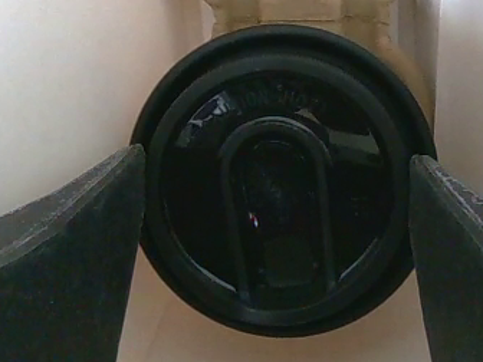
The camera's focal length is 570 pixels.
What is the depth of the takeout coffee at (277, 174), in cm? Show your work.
Physical size: about 8.0 cm
Endpoints: (248, 331), (305, 29)
Apparent size = sqrt((305 - 248)^2 + (331 - 29)^2) = 307 px
Distance = focal length * physical size / apparent size = 570 * 8.0 / 307 = 14.9 cm
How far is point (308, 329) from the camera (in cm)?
14.7
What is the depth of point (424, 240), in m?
0.132
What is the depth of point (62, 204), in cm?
10.4
